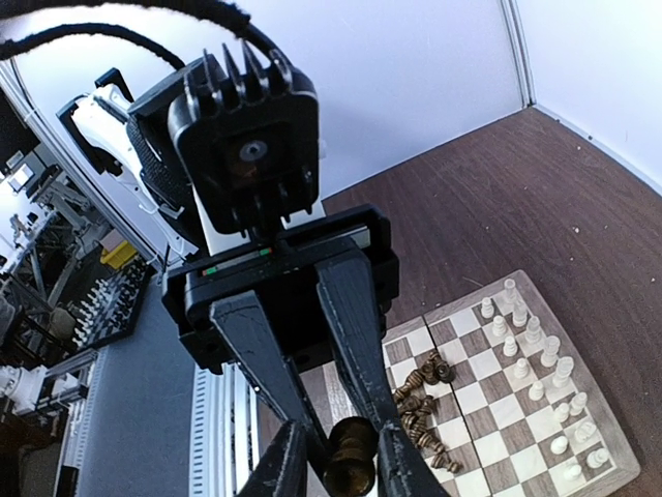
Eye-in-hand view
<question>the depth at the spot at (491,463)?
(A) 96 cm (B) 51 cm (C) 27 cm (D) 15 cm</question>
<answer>C</answer>
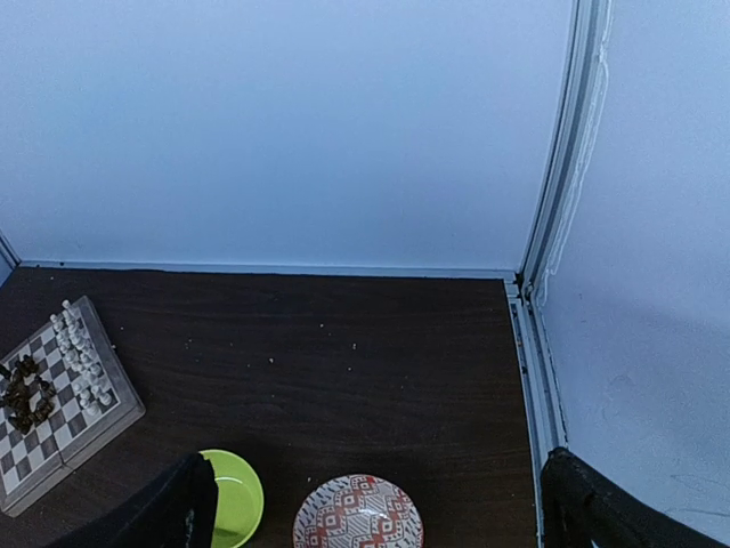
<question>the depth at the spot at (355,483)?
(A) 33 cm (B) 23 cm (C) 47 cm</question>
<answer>A</answer>
